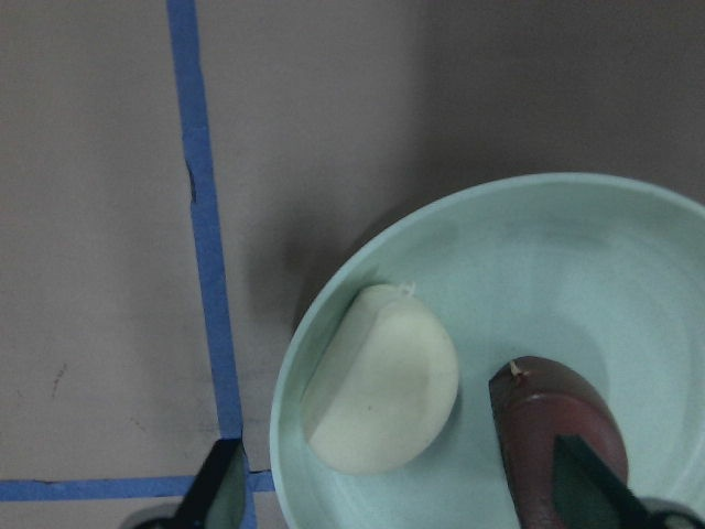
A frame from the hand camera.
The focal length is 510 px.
Before approaching the pale green plate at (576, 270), the arm must first move 0.072 m to the right and 0.052 m up.
The remaining forward travel before the fingers are even with the pale green plate is 0.038 m.
